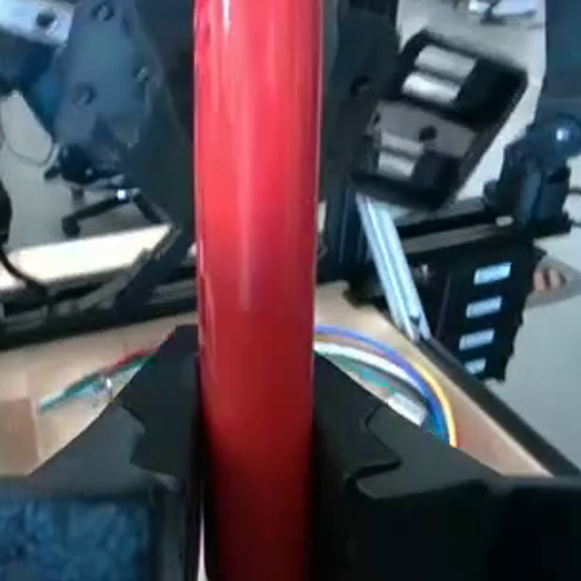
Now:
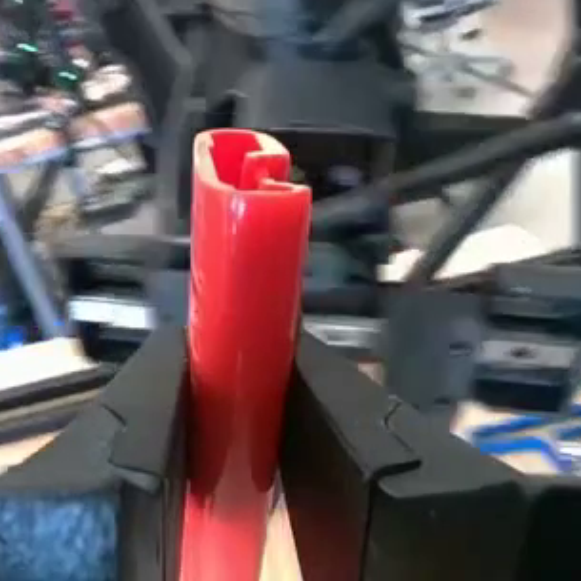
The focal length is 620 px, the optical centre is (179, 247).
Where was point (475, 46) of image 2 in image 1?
hidden
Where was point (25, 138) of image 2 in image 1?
out of view
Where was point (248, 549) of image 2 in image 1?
moved
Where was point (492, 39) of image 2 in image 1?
hidden
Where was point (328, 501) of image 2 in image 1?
on the gripper
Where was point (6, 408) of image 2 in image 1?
out of view
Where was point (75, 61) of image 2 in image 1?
out of view
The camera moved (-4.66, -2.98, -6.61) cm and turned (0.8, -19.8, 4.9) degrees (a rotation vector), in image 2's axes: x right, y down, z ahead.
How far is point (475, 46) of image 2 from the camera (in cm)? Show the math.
Same point in image 1: hidden, so can't triangulate
Estimated depth ≈ 423.5 cm
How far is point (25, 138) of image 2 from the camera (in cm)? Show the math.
Same point in image 1: out of view, so can't triangulate
Estimated depth ≈ 184.6 cm
